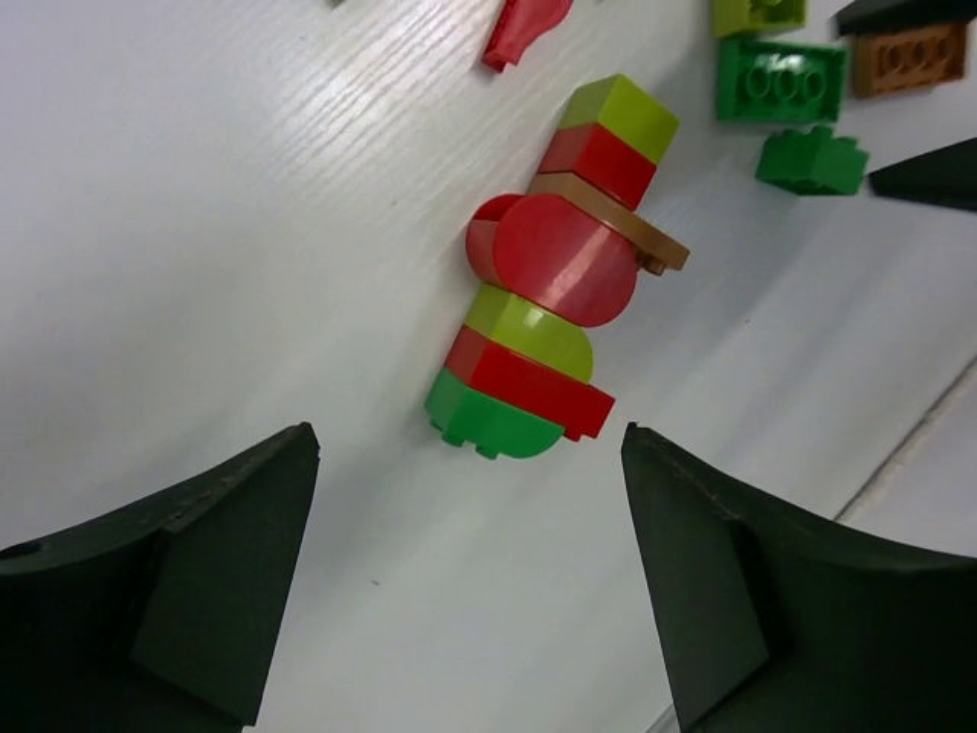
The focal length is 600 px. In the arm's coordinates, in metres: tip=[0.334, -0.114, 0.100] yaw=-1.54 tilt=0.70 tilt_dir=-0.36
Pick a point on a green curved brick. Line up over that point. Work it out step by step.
Green curved brick: at (466, 416)
Spot straight below the gripper: (400, 358)
Gap right in the image ≈ 0.019 m
Gap up in the image ≈ -0.018 m
Image right, in the arm's axes = (cos(yaw), sin(yaw)) = (cos(-1.54), sin(-1.54)) = (0.031, -1.000)
Image up, in the arm's axes = (-sin(yaw), cos(yaw)) = (1.000, 0.031)
Move = gap right × image right + gap up × image up = 0.019 × (0.031, -1.000) + (-0.018) × (1.000, 0.031) = (-0.017, -0.020) m
Goal = tip + move = (0.334, -0.114) + (-0.017, -0.020) = (0.317, -0.134) m
Length of the move = √((-0.017)² + (-0.020)²) = 0.026 m
Already lined up (within 0.02 m)? 0.026 ≥ 0.02, so no
